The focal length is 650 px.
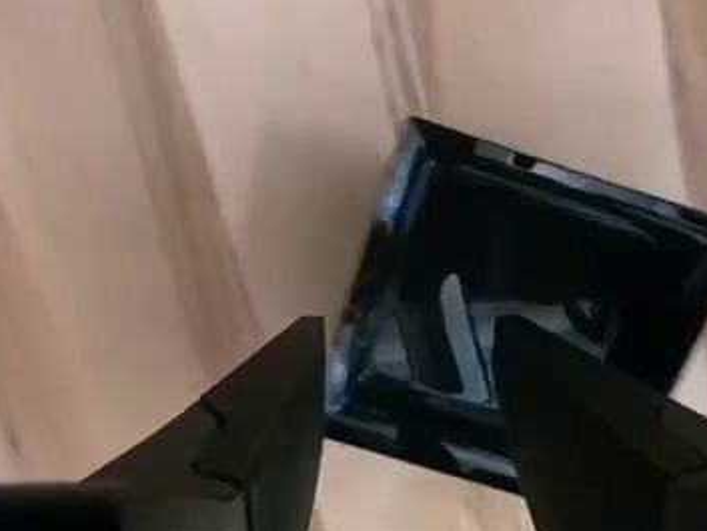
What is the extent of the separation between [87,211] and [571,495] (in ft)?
0.337

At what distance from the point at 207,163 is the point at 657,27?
0.086m

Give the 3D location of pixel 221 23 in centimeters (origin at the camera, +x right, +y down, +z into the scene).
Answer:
(-2.4, -4.5, 11.7)

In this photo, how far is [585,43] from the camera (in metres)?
0.113

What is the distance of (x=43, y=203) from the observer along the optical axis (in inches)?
5.15

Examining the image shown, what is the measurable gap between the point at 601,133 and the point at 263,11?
6.6 centimetres

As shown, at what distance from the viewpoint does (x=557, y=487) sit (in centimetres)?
8.2

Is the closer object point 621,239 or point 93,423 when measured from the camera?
point 621,239

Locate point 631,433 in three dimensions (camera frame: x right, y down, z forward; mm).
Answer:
(28, 17, 67)

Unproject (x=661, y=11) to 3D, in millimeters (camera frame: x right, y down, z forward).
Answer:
(54, -44, 110)

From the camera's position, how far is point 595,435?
0.233ft

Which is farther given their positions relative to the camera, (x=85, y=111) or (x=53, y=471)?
(x=53, y=471)

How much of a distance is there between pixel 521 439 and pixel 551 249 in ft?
0.117

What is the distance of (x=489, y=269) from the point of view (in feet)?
0.378

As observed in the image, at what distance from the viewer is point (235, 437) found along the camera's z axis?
0.217 feet

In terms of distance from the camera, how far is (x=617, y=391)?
0.076m

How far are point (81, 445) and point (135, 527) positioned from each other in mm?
125

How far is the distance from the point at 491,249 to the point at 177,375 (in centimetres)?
7.3

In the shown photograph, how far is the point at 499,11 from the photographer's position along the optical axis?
0.113 meters

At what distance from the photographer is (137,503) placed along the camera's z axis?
0.037 metres

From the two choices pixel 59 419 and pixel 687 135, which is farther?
pixel 59 419
